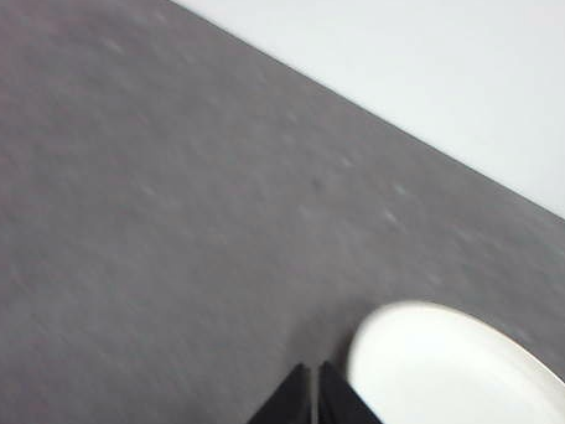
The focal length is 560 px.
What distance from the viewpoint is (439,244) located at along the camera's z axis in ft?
1.685

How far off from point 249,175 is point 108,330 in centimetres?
20.7

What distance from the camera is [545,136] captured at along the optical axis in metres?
0.723

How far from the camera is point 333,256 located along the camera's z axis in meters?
0.410

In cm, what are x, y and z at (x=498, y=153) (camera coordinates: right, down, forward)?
(28.7, -7.8, 74.0)

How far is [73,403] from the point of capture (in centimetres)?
22.6

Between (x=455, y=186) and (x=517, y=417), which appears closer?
(x=517, y=417)

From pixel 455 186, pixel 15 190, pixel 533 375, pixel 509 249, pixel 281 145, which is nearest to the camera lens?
pixel 15 190

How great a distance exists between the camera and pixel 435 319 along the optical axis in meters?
0.372

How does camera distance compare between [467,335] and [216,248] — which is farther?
[467,335]

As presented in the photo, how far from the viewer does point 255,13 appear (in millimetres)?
682

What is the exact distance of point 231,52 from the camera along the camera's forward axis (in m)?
0.647

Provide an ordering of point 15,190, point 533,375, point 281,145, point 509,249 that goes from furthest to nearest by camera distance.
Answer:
point 509,249, point 281,145, point 533,375, point 15,190

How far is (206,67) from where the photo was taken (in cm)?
57.5

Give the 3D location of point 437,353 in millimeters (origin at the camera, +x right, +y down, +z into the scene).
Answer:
(104, 95, 367)

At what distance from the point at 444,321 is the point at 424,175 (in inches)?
11.59

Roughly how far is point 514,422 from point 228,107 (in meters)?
0.352

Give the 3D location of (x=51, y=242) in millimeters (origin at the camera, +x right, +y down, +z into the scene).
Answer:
(-116, 16, 290)

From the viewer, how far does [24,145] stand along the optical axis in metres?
0.342

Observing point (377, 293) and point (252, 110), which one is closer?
point (377, 293)

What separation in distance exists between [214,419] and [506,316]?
1.012 feet

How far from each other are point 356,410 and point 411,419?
0.236 meters

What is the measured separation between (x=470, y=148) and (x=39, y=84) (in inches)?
21.00
